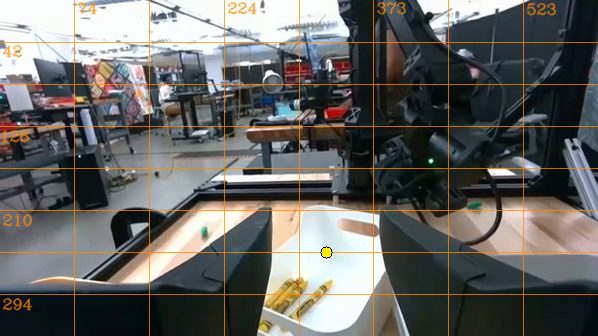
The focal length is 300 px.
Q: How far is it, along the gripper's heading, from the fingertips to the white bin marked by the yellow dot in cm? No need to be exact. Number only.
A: 25
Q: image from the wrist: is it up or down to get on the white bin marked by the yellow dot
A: down
